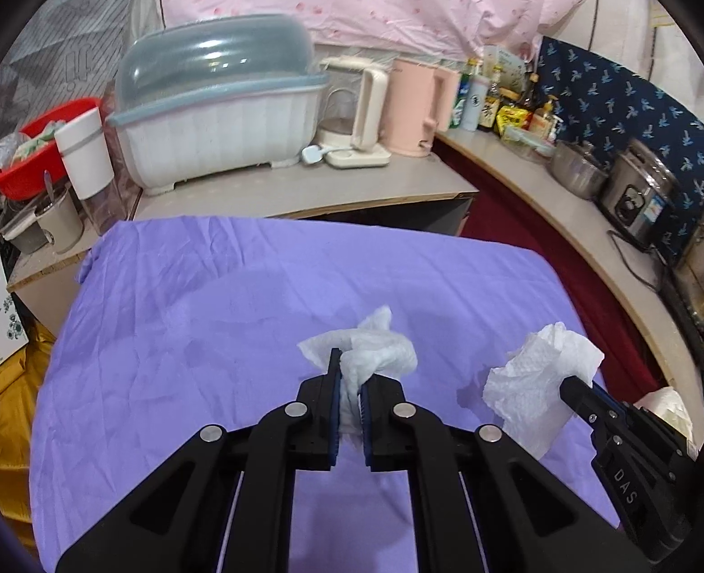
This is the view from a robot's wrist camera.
Does the spot at (234, 147) or the spot at (469, 393) sit farther from the camera?

spot at (234, 147)

Quick one: depth of the spot at (451, 345), in m? Leave out the unit.

0.257

i need the depth for the spot at (209, 318)
Report lengths in m. Leave out the unit.

0.232

quick q: the spot at (153, 194) farther from cam than the spot at (439, 269)? Write 1 for yes and 0 for no.

1

Depth to the spot at (435, 395), please. Report lengths in m. Leave out the unit.

0.221

If you stretched a string from the spot at (469, 393) straight to the spot at (439, 269), how long would it be, in m? Leave out the unit.

0.155

